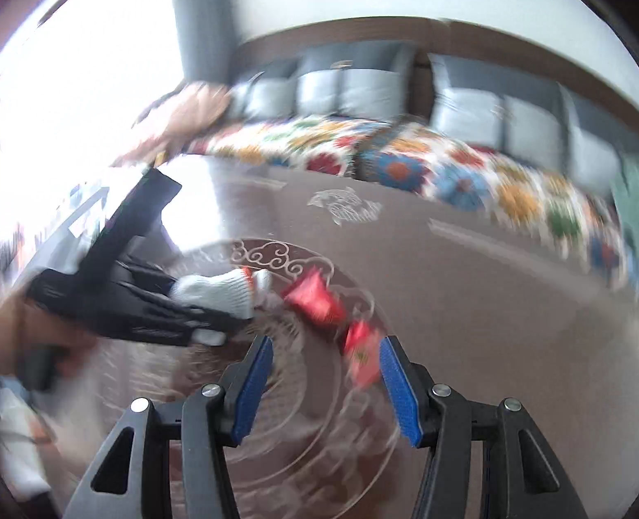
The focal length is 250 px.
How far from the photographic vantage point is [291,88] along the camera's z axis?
111.3 cm

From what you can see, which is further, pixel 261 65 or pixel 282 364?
pixel 261 65

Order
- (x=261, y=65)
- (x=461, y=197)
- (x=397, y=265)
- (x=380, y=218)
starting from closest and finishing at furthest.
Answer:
(x=397, y=265)
(x=380, y=218)
(x=461, y=197)
(x=261, y=65)

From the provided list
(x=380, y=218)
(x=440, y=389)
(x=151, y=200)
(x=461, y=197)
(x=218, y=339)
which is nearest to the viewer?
(x=440, y=389)

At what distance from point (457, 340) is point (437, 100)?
3.560 ft

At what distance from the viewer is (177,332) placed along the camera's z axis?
0.16 meters

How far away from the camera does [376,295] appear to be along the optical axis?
23.7cm

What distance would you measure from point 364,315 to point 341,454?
12.3cm

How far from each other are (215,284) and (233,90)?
1528mm

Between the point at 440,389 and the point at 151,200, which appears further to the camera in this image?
the point at 151,200

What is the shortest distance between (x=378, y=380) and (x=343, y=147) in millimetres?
694

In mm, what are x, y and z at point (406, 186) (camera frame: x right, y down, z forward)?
(229, -196, 620)

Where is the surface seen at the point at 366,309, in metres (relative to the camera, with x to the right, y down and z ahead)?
(0.043, 0.045, 0.227)

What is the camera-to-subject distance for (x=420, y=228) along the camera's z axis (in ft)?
1.00

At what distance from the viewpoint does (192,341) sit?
0.18 meters

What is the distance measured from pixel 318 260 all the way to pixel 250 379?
0.662 ft

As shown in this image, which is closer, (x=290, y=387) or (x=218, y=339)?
(x=290, y=387)

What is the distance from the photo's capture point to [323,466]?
13.2cm

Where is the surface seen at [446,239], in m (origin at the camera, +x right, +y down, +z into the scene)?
(0.157, -0.027, 0.286)

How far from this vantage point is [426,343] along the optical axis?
19.4cm

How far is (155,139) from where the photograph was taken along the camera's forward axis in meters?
1.00

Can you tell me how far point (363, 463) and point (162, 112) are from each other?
165.4cm

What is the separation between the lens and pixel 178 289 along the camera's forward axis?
7.64 inches
